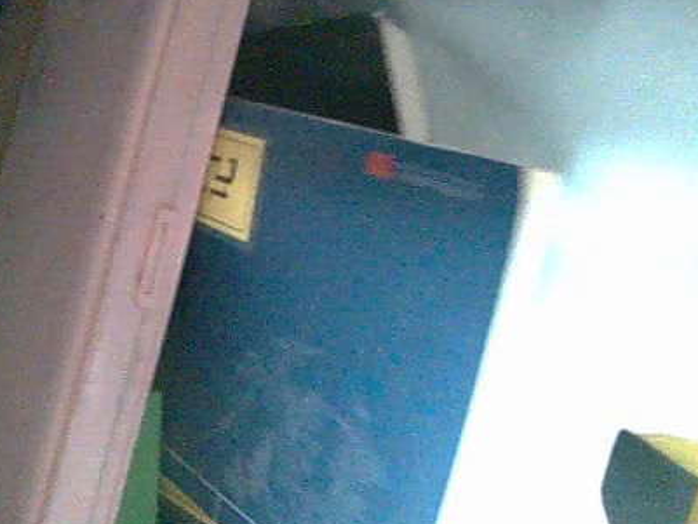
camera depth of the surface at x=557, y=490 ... 222 mm.
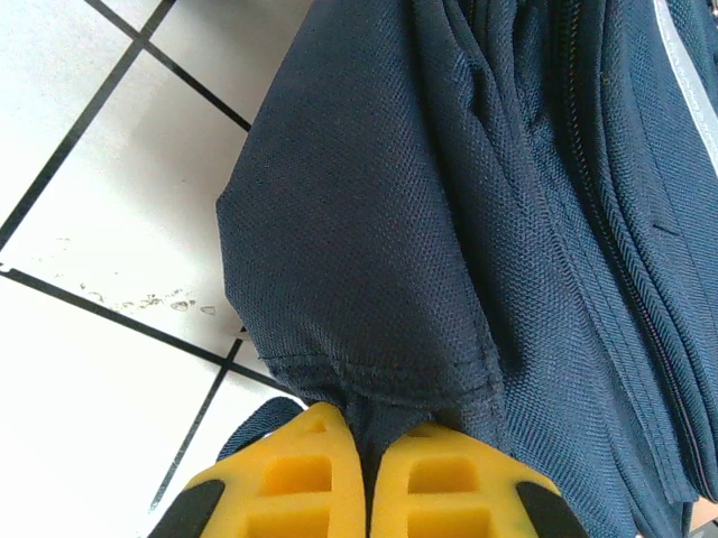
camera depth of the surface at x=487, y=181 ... 80 mm.
